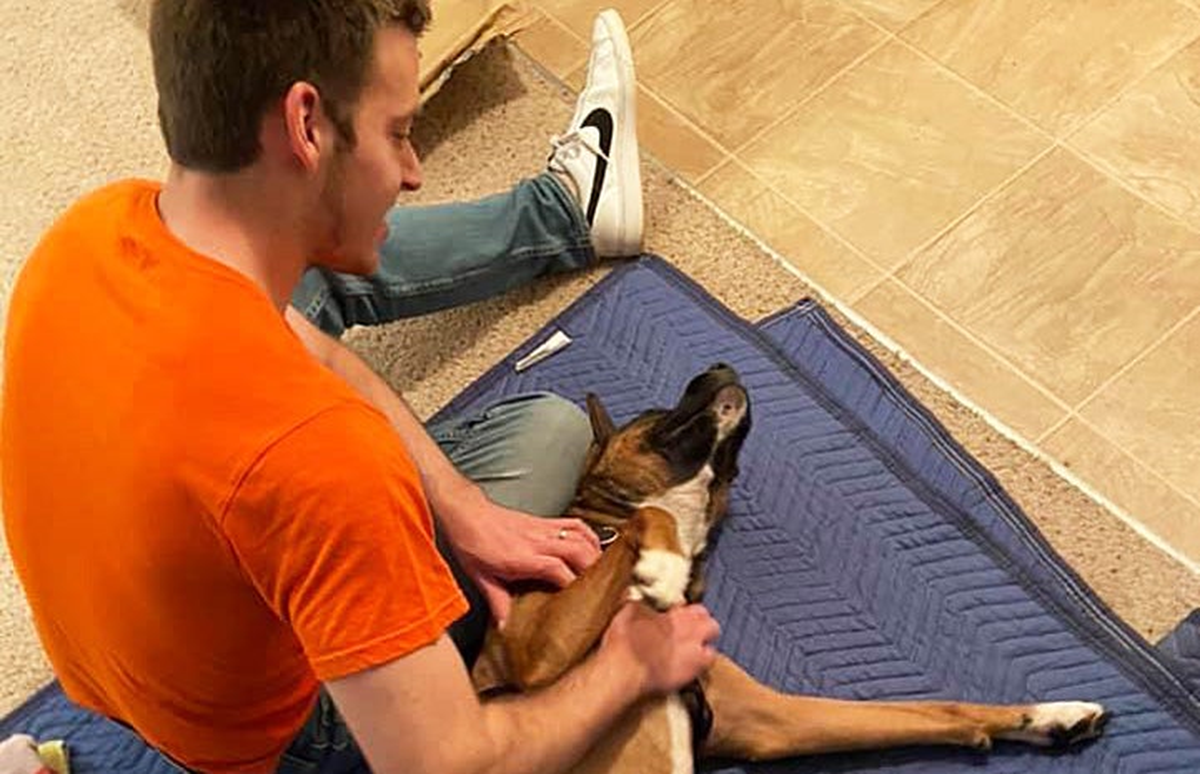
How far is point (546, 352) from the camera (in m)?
2.04
